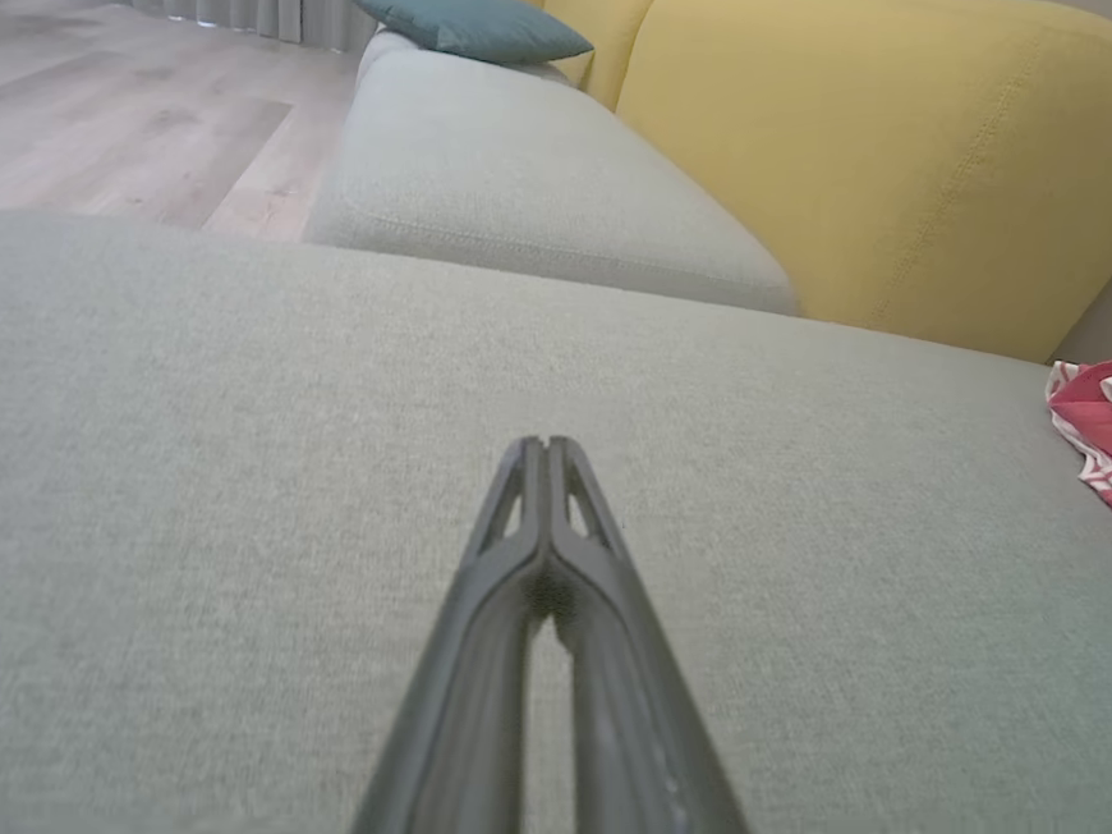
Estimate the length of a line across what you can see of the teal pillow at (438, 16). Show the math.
True span ≈ 62.9 cm
Endpoints: (356, 3), (589, 42)
Span in pixels = √((589 − 356)² + (42 − 3)²) = 236 px
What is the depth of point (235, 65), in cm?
243.5
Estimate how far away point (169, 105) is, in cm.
181.3
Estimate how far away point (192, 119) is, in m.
1.747
